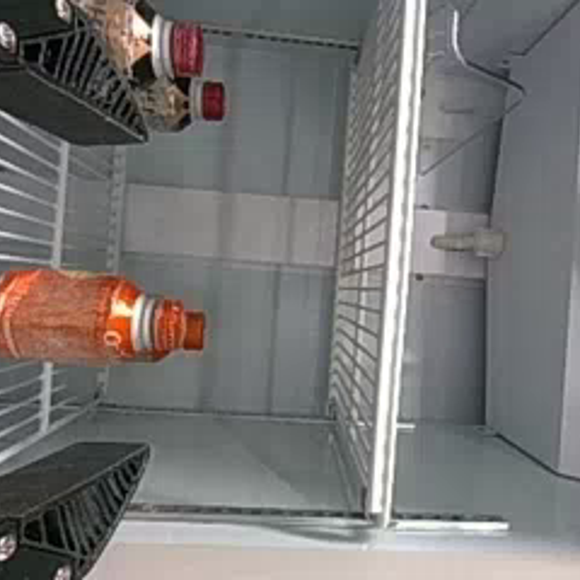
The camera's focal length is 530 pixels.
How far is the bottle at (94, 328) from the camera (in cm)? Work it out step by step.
Real span ~ 6.2 cm
Edges: (91, 363), (99, 276)
Apparent span = sqrt((99 - 91)**2 + (363 - 276)**2) = 87 px
Depth = focal length * real span / apparent span = 530 * 6.2 / 87 = 37.8 cm
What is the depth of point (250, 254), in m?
0.656
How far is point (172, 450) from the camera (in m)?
0.498
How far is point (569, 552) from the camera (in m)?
0.344
